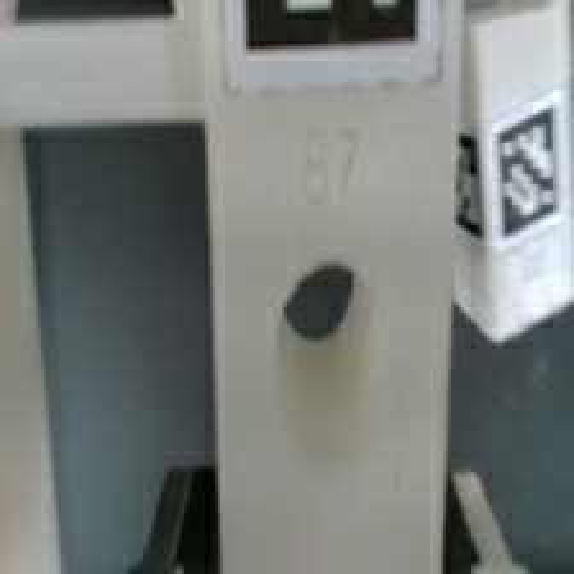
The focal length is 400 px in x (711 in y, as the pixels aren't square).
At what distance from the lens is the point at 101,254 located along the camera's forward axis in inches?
6.30

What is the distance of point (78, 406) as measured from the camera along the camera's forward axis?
0.556 feet

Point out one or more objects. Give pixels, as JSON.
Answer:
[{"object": "white chair bar", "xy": [329, 385]}]

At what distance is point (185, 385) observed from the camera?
17.0 cm

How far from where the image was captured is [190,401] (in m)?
0.17

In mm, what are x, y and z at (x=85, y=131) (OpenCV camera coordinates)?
(-77, -32, 152)

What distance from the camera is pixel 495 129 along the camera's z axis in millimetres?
127

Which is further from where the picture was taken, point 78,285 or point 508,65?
point 78,285

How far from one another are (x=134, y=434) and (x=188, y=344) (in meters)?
0.03

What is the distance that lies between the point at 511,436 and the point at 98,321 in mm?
179

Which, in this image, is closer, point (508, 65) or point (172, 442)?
point (508, 65)

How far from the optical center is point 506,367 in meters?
0.17

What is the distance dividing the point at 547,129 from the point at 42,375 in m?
0.19

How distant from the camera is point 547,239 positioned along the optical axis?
0.13m

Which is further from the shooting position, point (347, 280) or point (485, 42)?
point (347, 280)

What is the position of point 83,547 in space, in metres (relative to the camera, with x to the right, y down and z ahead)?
(-0.092, 0.066, 0.180)

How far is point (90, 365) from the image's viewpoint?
167 mm

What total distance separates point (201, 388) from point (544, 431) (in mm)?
151
